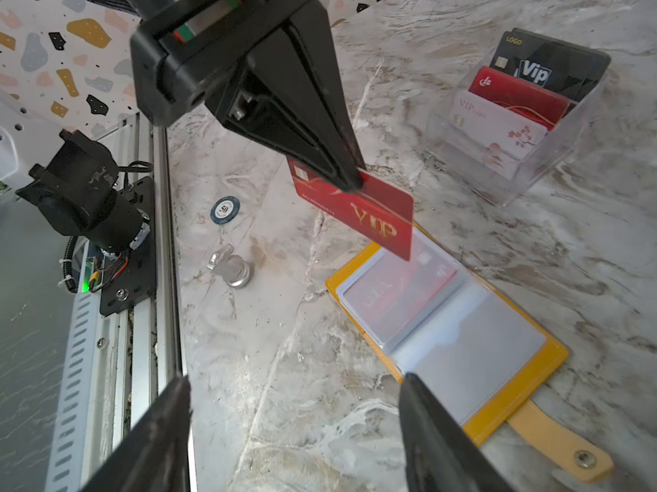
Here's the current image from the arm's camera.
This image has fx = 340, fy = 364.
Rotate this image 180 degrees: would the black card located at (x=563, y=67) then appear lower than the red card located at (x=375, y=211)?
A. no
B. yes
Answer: B
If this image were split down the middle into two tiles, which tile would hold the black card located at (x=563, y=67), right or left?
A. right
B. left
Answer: A
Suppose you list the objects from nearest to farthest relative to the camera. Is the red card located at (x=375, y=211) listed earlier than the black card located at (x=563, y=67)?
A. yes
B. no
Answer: A
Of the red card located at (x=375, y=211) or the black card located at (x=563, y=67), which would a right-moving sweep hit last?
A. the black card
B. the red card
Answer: A
